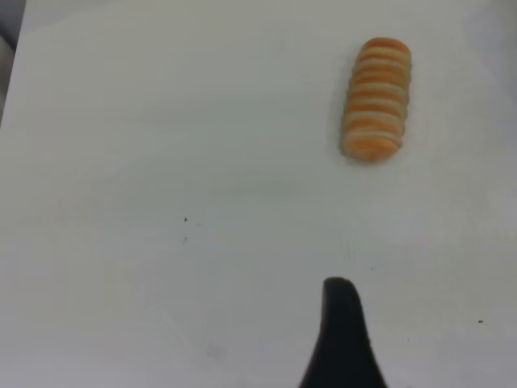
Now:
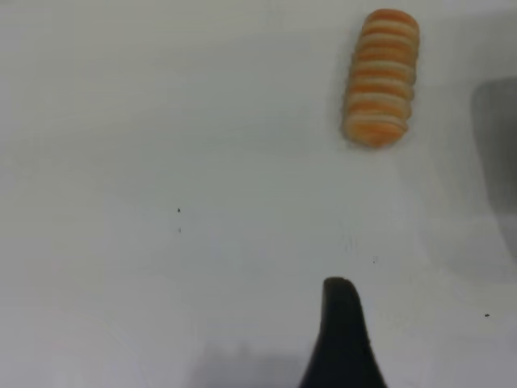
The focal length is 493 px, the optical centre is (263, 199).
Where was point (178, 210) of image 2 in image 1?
[185, 220]
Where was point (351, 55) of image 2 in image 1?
[349, 79]
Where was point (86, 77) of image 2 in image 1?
[101, 98]
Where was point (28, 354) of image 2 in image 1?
[37, 356]
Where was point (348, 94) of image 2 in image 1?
[346, 114]
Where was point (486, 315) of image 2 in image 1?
[482, 321]
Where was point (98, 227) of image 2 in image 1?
[108, 235]
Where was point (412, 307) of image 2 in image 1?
[409, 312]
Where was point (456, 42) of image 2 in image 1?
[447, 68]
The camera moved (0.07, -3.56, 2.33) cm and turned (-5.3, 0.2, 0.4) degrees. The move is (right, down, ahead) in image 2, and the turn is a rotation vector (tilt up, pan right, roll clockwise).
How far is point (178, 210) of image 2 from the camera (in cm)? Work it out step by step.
Match in image 1: (185, 220)
Lens distortion: small
With the camera's turn undone = (185, 220) rotated by (5.3, -0.2, -0.4) degrees = (183, 175)
Shift in y = 175 - 210 = -35 px
Pixels from centre = 175 - 199 = -24 px
Depth = (focal length * move down - pixels from centre * move ahead) / shift = (493 * (-3.56) - (-24) * 2.33) / (-35) = (-1755.08 - (-55.92)) / (-35) = -1699.16 / (-35) = 48.5 cm
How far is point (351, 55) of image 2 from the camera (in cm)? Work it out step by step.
Match in image 1: (349, 79)
Lens distortion: small
With the camera's turn undone = (349, 79) rotated by (5.3, -0.2, -0.4) degrees = (349, 29)
Shift in y = 29 - 55 = -26 px
Pixels from centre = 29 - 199 = -170 px
Depth = (focal length * move down - pixels from centre * move ahead) / shift = (493 * (-3.56) - (-170) * 2.33) / (-26) = (-1755.08 - (-396.1)) / (-26) = -1358.98 / (-26) = 52.3 cm
